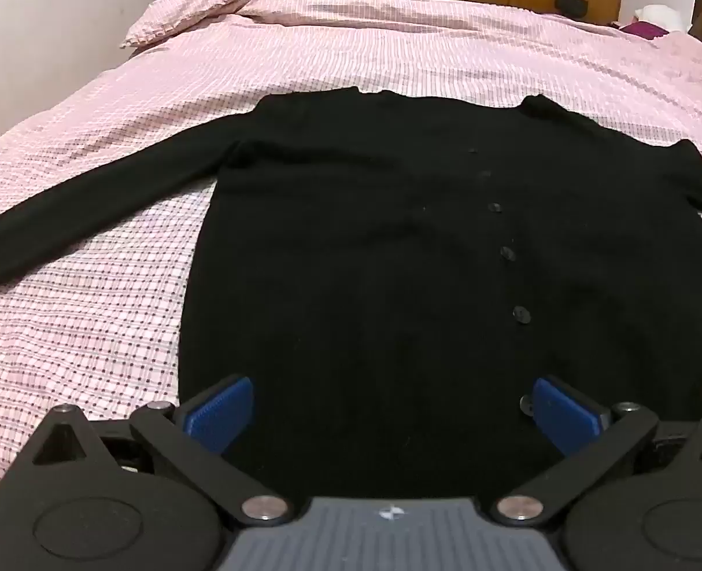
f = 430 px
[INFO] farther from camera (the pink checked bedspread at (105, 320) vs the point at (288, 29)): The point at (288, 29)
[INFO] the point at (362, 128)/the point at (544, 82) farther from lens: The point at (544, 82)
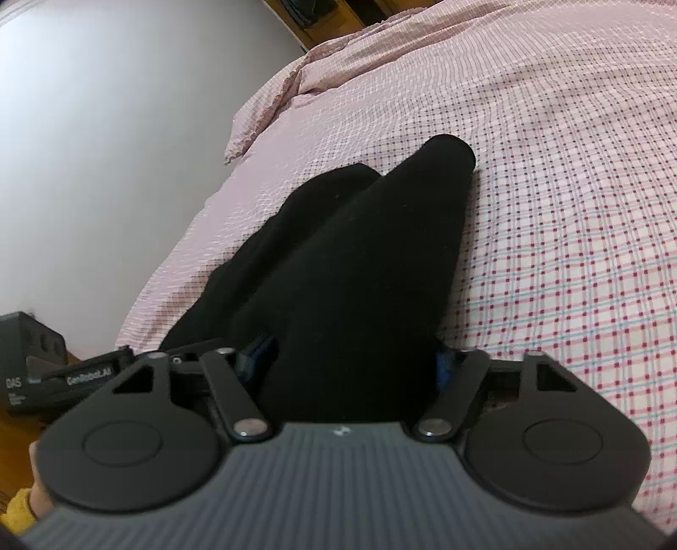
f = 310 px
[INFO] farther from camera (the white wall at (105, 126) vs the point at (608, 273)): The white wall at (105, 126)
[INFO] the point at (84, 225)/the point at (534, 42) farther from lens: The point at (84, 225)
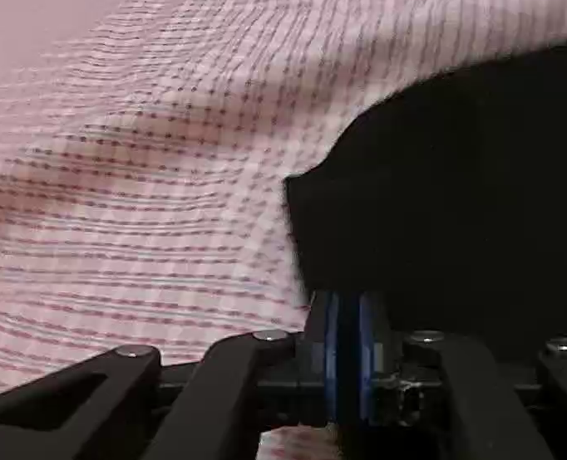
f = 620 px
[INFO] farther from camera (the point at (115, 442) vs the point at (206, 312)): The point at (206, 312)
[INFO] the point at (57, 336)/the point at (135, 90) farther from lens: The point at (135, 90)
